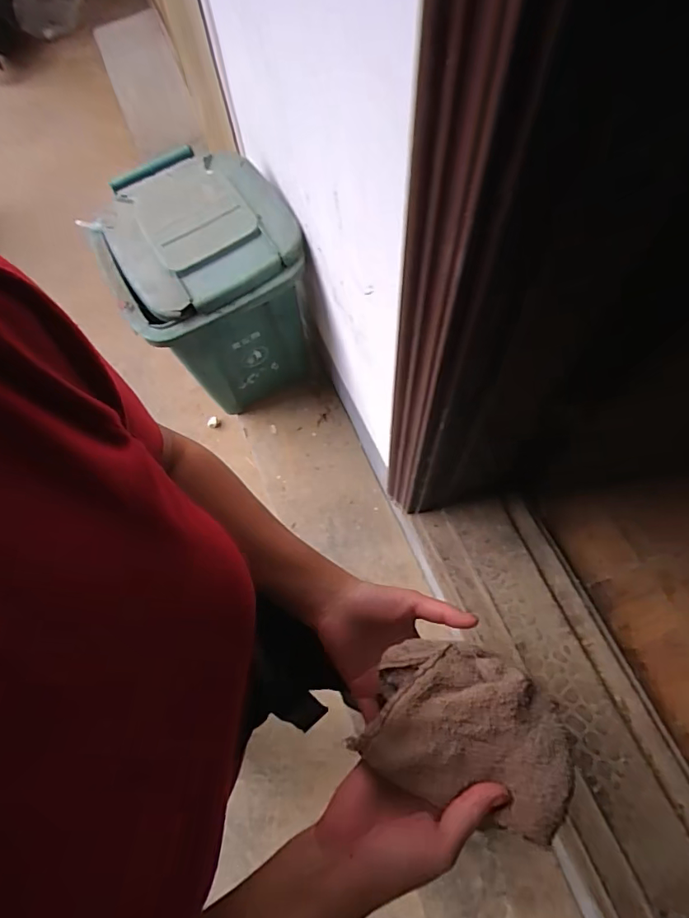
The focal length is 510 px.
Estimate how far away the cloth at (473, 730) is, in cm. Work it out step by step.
Edge pixels: (347, 740), (559, 829)
True size ≈ 16.6 cm
Apparent size = √((559 − 347)² + (829 − 740)²) = 230 px
Distance from the camera = focal length × true size / apparent size = 510 × 16.6 / 230 = 36.8 cm
